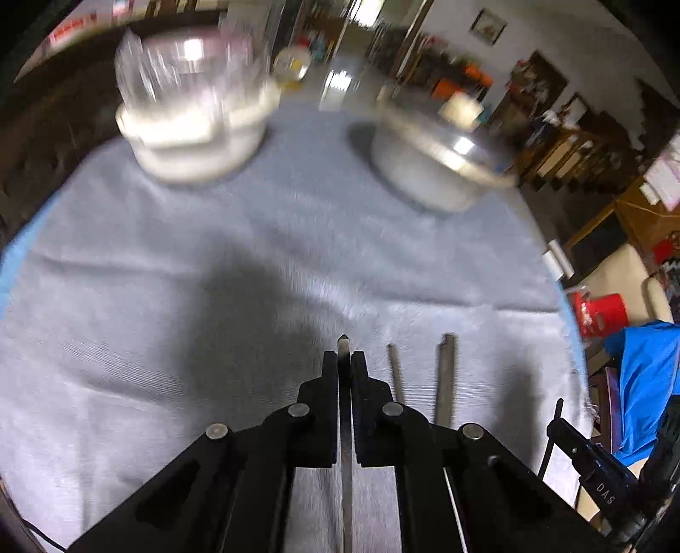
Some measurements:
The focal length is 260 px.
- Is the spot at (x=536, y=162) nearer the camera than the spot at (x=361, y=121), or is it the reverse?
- The spot at (x=361, y=121)
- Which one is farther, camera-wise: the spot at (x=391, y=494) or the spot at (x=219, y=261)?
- The spot at (x=219, y=261)
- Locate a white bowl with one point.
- (x=191, y=141)
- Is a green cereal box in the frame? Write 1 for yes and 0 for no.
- 0
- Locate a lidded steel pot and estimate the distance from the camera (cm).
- (x=442, y=170), 27.4 centimetres
